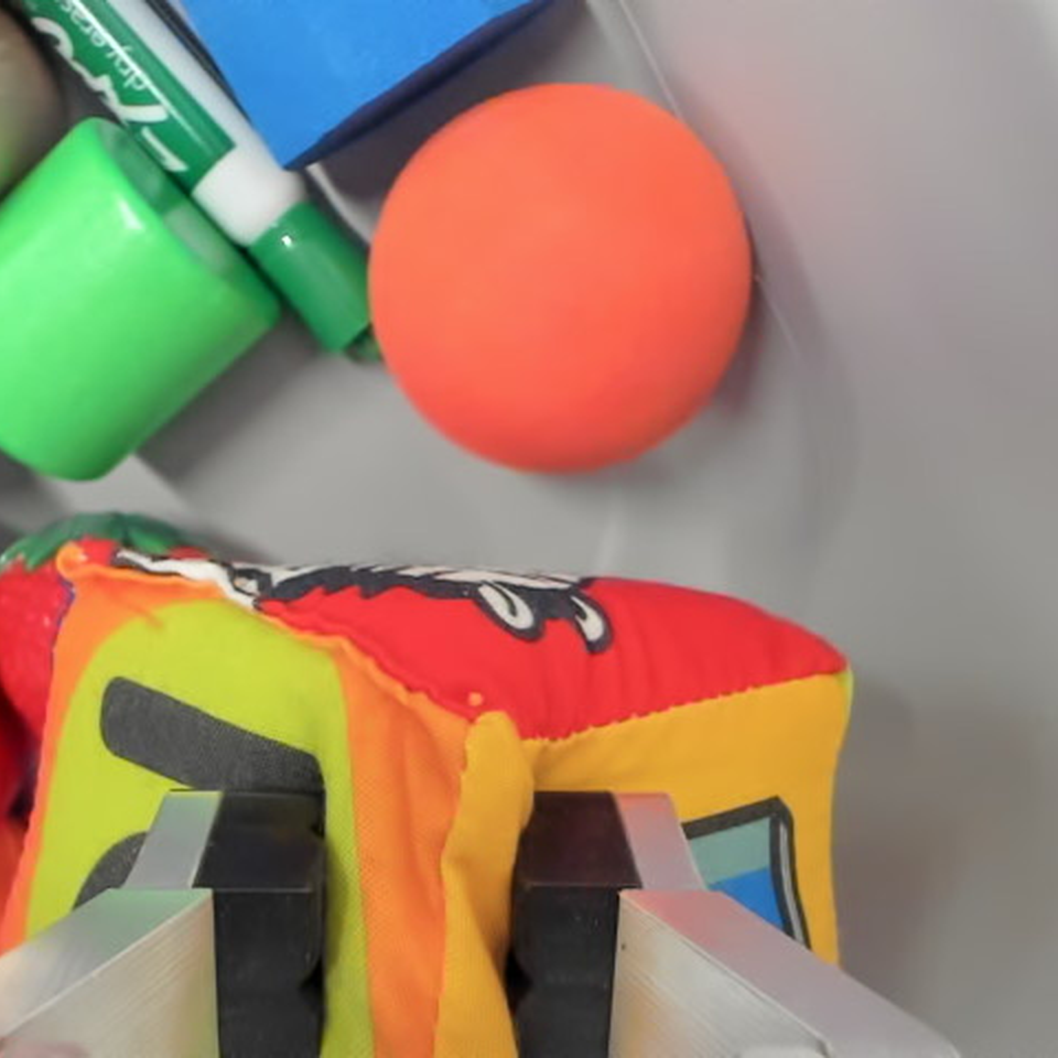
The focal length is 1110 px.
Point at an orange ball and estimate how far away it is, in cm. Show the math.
Position in the image: (565, 270)
Endpoints: (560, 87), (560, 470)
Span in the image = 470 − 87 = 383 px
True span ≈ 5.6 cm
Depth = focal length × true span / span in the image = 1110 × 5.6 / 383 = 16.2 cm
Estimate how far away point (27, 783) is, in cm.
20.5
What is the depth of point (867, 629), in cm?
19.2
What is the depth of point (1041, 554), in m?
0.147
